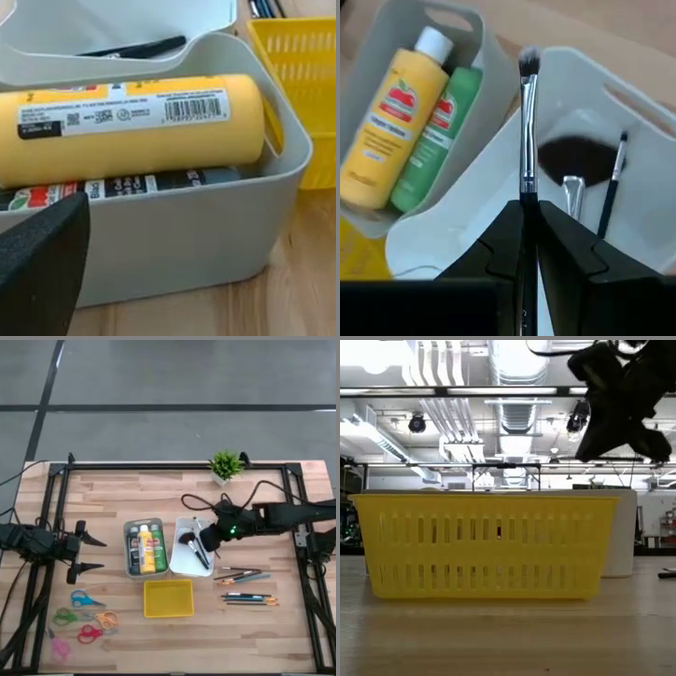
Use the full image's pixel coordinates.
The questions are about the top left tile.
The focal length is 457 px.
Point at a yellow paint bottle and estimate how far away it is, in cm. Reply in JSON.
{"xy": [130, 125], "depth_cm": 22.2}
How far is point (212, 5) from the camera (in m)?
0.408
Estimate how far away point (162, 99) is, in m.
0.227
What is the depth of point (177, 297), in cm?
23.5
